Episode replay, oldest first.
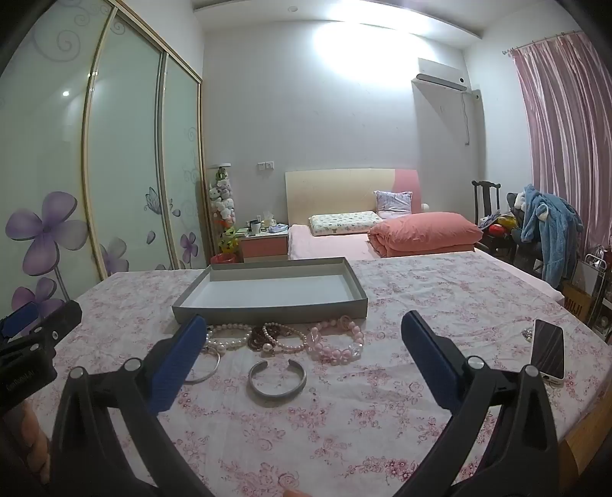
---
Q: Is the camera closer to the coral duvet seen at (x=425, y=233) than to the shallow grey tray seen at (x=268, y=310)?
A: nope
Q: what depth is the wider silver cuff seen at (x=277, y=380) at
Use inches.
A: 9.5
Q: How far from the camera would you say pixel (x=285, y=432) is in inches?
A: 6.8
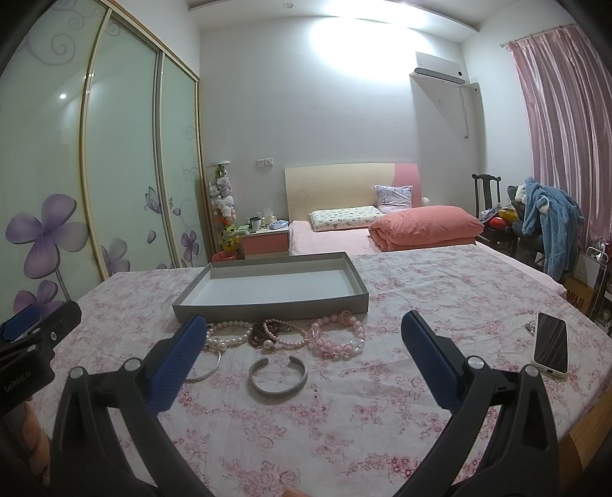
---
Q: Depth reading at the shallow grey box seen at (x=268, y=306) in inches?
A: 13.5
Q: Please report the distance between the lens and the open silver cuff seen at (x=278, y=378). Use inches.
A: 9.5
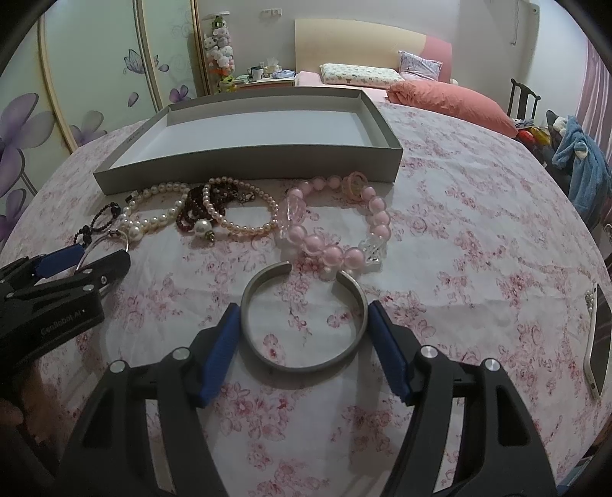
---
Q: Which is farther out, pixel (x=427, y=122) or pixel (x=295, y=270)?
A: pixel (x=427, y=122)
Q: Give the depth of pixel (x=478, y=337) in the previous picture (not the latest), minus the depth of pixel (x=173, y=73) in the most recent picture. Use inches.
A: -36.8
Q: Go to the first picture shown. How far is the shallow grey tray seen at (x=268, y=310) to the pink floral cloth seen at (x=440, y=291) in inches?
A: 13.0
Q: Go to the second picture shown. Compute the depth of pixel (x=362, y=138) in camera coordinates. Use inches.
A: 89.7
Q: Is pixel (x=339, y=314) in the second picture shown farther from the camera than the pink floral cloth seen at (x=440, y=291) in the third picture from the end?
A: nope
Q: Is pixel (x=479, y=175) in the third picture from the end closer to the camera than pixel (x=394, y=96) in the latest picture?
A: nope
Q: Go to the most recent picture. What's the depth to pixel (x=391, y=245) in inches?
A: 6.0
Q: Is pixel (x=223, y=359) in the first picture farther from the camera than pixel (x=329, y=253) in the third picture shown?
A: yep
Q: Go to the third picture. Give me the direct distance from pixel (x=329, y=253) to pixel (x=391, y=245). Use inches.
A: 1.8
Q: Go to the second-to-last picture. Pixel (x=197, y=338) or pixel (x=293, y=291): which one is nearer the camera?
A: pixel (x=197, y=338)
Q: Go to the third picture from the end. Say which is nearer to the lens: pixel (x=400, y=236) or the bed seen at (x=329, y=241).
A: pixel (x=400, y=236)
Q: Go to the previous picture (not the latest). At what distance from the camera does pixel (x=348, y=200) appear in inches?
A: 93.8
